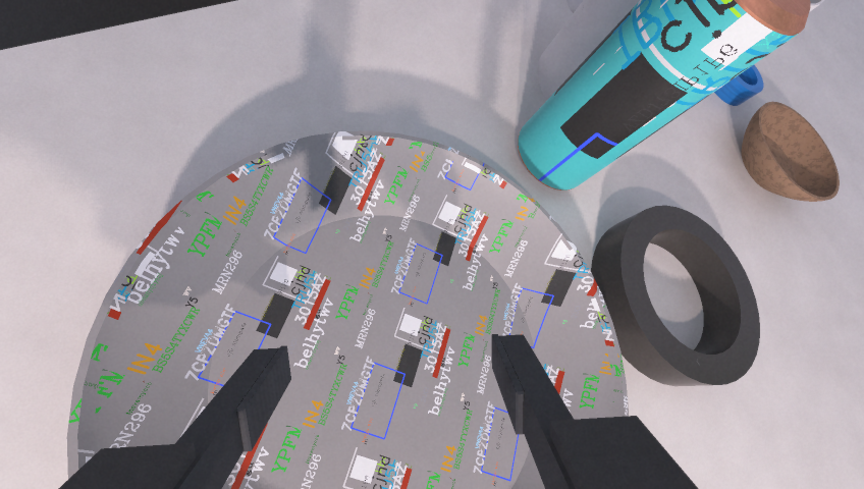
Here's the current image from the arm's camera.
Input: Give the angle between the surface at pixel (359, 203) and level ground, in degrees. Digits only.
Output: 33
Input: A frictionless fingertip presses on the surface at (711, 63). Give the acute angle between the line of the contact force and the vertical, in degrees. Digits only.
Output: 90
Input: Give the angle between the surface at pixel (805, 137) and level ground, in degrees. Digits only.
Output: 66
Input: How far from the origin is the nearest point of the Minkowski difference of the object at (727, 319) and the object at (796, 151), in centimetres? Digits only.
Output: 10.5
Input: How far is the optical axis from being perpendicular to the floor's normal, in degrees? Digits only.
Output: 61
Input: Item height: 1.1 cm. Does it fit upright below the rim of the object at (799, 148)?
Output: yes
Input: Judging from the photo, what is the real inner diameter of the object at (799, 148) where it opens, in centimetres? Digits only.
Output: 8.8
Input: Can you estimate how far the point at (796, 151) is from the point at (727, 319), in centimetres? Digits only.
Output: 22.5
